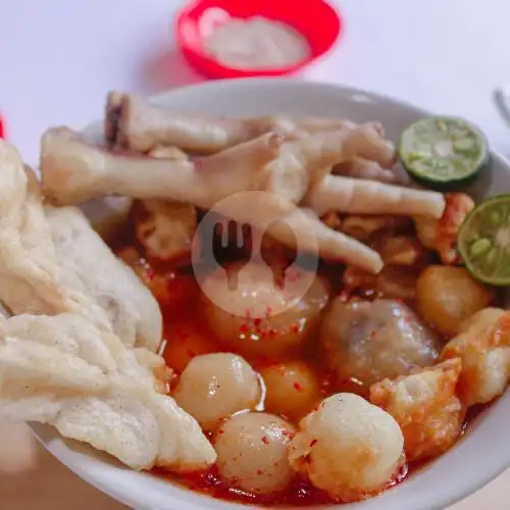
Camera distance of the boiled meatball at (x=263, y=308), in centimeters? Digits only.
37.4
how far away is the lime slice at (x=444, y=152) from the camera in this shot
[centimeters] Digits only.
40.2
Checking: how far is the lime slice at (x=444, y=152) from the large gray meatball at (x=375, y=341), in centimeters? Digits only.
7.7
